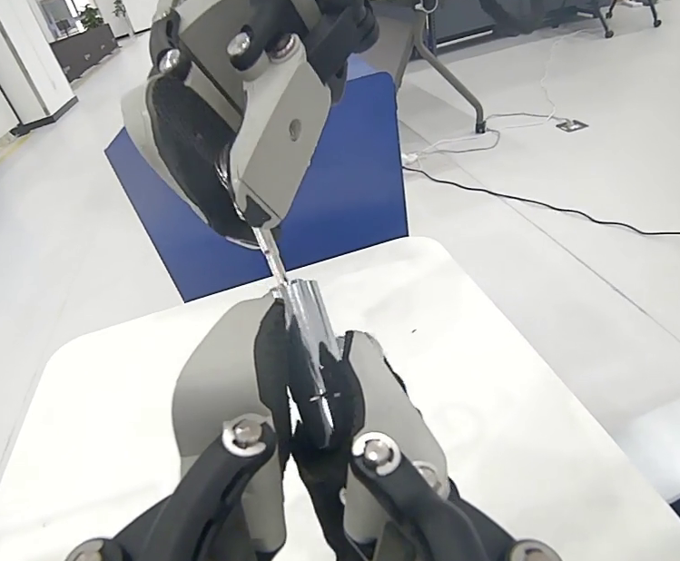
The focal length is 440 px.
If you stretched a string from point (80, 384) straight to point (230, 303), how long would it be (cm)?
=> 22.8cm
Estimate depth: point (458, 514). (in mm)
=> 74mm
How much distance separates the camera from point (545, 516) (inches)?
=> 12.2in
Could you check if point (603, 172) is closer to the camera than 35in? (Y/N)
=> N
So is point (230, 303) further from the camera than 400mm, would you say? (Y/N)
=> Y
